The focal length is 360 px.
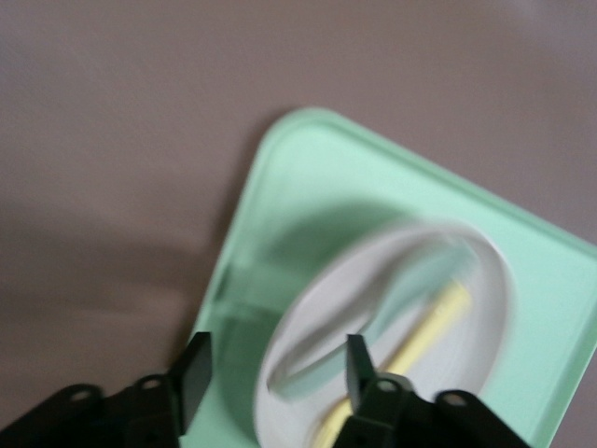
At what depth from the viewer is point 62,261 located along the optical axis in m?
0.176

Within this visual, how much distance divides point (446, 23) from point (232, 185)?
0.161 m

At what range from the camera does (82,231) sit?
17.6 centimetres

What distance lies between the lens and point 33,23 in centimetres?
15.3

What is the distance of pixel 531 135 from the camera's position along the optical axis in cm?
26.0

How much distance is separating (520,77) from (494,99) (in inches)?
1.01

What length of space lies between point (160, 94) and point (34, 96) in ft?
0.173

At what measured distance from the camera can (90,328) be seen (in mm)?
187

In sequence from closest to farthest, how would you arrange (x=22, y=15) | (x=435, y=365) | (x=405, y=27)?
(x=22, y=15), (x=405, y=27), (x=435, y=365)

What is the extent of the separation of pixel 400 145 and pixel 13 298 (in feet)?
0.733

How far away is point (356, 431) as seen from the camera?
8.9 centimetres

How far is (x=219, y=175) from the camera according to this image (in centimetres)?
19.3

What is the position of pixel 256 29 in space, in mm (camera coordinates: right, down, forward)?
(-23, -102, 184)

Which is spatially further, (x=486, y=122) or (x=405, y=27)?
(x=486, y=122)

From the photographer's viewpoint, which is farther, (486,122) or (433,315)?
(486,122)

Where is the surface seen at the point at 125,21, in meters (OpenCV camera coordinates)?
(-0.080, -0.094, 0.164)

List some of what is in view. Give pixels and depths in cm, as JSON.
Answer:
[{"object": "plate", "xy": [308, 411], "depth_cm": 20.9}, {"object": "tray", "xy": [308, 188], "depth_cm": 20.7}, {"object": "fork", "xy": [434, 323], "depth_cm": 21.6}]

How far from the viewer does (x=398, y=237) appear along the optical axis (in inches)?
7.54
